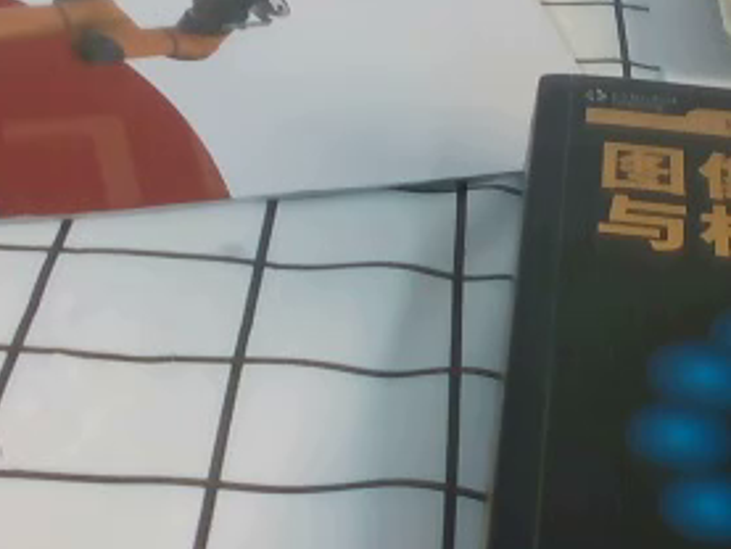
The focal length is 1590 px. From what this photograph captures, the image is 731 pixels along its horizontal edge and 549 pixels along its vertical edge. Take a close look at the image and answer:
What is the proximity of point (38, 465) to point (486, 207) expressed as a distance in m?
0.140

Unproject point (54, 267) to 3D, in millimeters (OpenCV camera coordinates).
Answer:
(-72, -1, 380)

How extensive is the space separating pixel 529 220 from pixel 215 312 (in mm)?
75

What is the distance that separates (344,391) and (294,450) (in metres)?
0.022

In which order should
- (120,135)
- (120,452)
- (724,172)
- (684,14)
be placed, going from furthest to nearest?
(684,14)
(120,135)
(724,172)
(120,452)

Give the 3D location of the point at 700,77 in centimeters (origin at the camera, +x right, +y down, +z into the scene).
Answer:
(10.0, -5.9, 47.4)

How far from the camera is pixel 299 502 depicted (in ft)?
1.040

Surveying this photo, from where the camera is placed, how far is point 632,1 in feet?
1.695

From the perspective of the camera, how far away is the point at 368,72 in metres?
0.463

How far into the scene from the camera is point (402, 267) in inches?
15.17

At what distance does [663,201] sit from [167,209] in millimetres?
124

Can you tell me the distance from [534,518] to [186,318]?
4.74 inches

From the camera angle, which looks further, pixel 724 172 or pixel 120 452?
pixel 724 172

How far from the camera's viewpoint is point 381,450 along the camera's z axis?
0.331 metres

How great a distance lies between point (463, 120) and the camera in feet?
1.455

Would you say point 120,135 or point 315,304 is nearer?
point 315,304

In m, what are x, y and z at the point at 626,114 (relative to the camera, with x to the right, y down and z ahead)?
(0.063, -0.039, 0.388)

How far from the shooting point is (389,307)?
37.2cm

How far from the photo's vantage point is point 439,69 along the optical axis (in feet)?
1.528

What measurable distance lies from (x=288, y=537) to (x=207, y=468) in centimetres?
2.6

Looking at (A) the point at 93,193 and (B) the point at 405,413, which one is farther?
(A) the point at 93,193

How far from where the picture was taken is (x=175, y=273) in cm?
38.0

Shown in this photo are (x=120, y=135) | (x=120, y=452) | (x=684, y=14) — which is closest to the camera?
(x=120, y=452)
